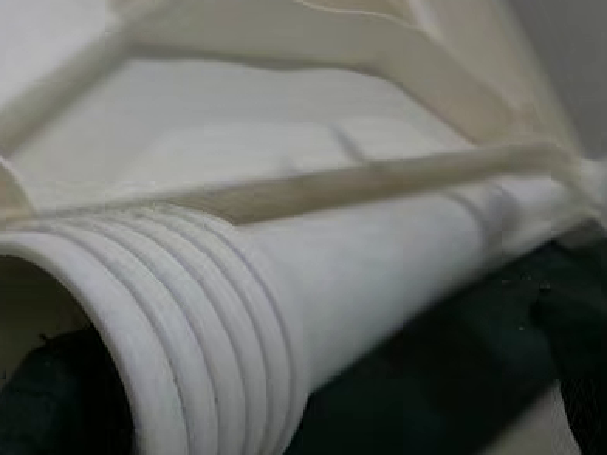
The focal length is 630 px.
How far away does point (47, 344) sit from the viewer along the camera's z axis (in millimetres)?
75

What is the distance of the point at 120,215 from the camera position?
0.085m

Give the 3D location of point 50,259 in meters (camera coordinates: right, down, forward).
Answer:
(-0.028, 0.004, 0.070)

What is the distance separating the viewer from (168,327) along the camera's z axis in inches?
2.78

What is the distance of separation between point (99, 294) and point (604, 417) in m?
0.063

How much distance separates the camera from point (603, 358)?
8.0 centimetres

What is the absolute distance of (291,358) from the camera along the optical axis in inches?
3.52

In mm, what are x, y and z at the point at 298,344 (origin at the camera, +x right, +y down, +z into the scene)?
(-1, 17, 90)

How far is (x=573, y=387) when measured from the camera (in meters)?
0.085

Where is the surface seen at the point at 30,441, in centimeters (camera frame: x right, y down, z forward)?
(-2.7, 2.1, 6.1)

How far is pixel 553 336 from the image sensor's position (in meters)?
0.093

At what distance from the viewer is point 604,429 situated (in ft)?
0.253

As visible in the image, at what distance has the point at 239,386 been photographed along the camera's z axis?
0.257 feet
